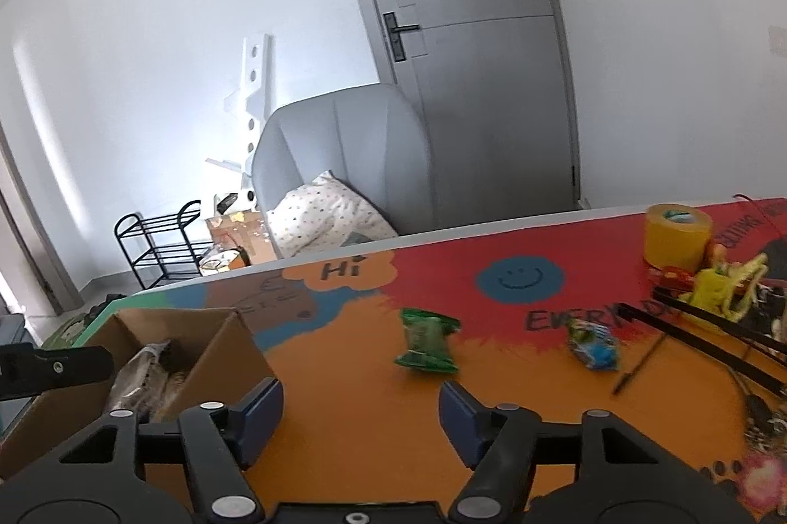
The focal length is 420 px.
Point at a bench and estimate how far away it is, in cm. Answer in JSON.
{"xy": [357, 421], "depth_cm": 31.6}
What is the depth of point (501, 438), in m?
0.079
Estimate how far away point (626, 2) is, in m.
0.825
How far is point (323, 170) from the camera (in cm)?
107.9
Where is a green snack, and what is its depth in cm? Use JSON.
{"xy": [427, 340], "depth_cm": 33.3}
